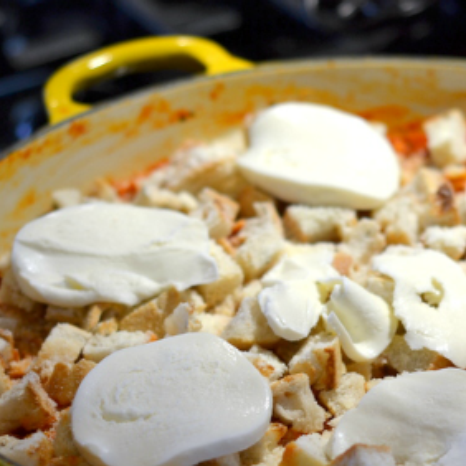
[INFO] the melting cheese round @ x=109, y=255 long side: 0.075 m
